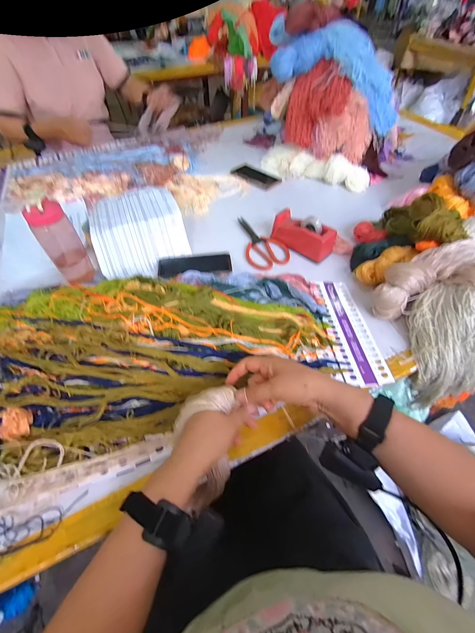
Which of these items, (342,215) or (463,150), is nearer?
(463,150)

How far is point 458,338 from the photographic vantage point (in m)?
0.49

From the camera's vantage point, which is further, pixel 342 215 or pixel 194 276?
pixel 342 215

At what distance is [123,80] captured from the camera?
3.788 ft

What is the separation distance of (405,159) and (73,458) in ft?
4.30

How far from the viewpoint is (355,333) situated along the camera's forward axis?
553 mm

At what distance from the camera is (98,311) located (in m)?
0.51

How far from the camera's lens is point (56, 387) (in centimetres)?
43.4

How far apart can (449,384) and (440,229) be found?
27.7 centimetres

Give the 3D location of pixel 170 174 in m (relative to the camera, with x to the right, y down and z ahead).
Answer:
(-0.211, -0.448, 0.907)

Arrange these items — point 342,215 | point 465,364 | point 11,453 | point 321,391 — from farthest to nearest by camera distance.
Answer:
point 342,215 → point 465,364 → point 11,453 → point 321,391

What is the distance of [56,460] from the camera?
40.3 cm

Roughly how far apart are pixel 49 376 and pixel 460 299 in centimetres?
67.8

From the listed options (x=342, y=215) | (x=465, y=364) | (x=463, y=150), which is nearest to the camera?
(x=465, y=364)

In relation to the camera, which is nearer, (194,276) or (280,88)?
(194,276)

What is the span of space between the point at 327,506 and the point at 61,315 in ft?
1.84

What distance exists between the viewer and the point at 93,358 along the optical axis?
46.6 cm

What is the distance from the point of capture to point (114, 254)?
2.108ft

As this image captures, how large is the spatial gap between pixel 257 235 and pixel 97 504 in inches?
24.80

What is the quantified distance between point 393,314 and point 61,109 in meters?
1.32

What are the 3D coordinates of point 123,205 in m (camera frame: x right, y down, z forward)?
(-0.280, -0.271, 0.703)

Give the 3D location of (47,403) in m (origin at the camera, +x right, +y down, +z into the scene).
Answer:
(-0.281, 0.129, 0.424)

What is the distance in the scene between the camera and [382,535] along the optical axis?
34.74 inches
